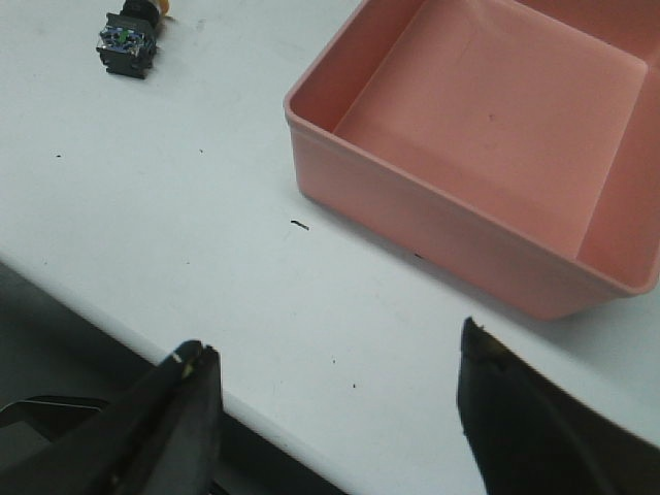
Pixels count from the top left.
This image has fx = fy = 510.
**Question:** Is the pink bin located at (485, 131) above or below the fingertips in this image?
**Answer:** above

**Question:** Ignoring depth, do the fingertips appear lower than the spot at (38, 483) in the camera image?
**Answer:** no

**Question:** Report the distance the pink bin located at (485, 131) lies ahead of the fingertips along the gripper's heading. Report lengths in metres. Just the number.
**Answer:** 0.343

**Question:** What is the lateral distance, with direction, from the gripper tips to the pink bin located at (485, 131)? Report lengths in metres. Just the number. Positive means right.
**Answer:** +0.130

